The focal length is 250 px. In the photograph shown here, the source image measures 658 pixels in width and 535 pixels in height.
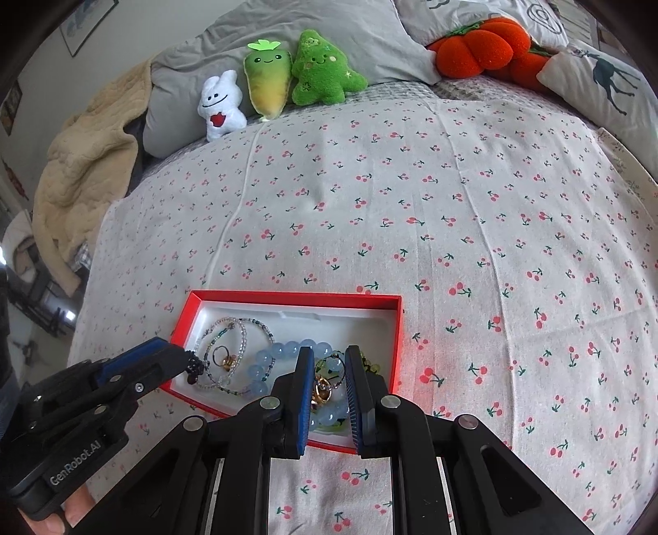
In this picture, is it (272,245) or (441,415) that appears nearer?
(441,415)

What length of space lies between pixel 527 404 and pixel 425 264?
14.5cm

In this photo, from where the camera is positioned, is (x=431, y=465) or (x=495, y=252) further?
(x=495, y=252)

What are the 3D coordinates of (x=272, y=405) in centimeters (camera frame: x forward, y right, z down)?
(7.8, -1.9, 3.9)

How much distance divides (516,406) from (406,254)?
0.517 feet

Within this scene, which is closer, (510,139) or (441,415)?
(441,415)

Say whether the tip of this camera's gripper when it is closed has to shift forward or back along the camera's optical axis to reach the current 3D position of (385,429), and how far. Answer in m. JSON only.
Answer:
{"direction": "back", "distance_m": 0.057}

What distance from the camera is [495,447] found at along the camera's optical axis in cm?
5.2

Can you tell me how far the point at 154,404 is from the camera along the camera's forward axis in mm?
204

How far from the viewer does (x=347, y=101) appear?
438 millimetres

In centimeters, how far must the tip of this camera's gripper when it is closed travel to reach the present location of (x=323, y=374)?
2.5

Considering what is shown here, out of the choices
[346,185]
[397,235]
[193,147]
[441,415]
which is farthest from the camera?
[193,147]

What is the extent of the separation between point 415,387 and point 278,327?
0.360 ft

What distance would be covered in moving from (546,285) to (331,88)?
0.522 meters

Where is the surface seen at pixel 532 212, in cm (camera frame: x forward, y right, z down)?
(20.5, 22.4, -8.5)

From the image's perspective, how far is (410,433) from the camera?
6.5 cm

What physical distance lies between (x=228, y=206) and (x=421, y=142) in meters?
0.288

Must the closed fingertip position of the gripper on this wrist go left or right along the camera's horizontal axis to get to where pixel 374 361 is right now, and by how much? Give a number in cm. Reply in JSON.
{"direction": "right", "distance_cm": 2.5}

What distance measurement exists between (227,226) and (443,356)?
0.952 ft

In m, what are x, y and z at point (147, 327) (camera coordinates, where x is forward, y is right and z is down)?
(0.262, -0.235, 0.049)

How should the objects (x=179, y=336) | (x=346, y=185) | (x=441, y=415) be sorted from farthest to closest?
(x=346, y=185), (x=179, y=336), (x=441, y=415)

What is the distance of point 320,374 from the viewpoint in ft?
0.487

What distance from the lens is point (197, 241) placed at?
314 millimetres

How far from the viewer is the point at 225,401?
15.6cm

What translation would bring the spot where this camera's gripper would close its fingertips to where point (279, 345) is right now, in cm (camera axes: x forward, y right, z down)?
(3.7, -3.5, 0.1)

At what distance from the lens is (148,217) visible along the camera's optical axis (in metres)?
0.408

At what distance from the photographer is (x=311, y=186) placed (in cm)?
29.6
